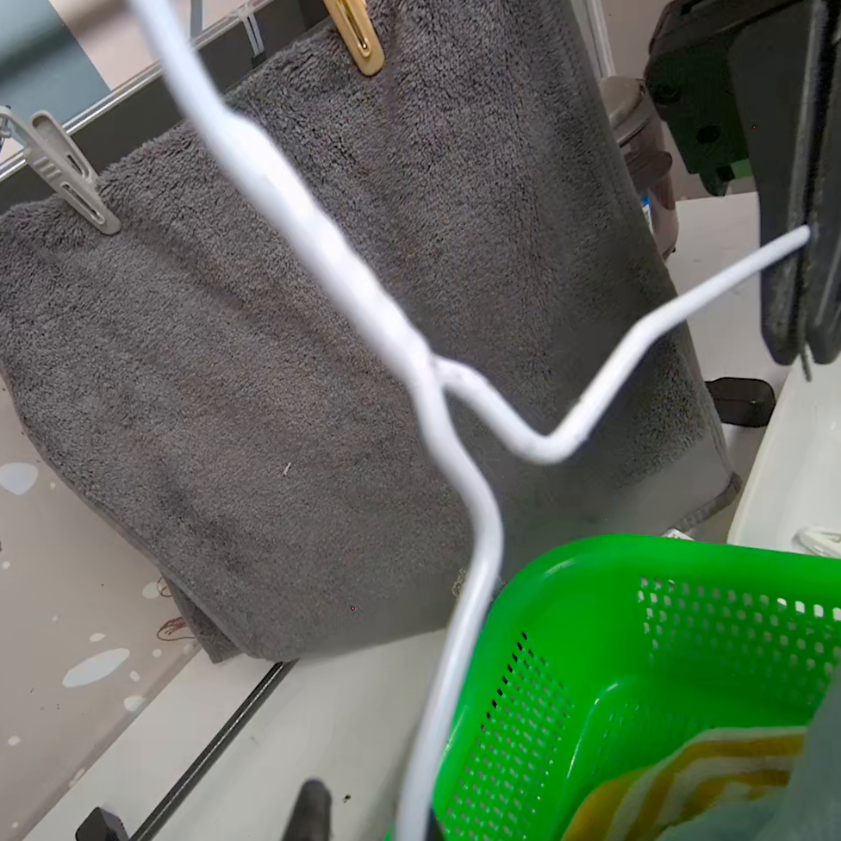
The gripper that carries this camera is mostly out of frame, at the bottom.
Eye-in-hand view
**How far forward is the yellowish clothespin, measured from the fingertips along where the gripper points? Report lengths in inches. Leave out the unit.**
10.3

**How far from the tips of my gripper is the dark grey towel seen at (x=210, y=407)? Report lengths in inches. Leave out the unit.**
12.3

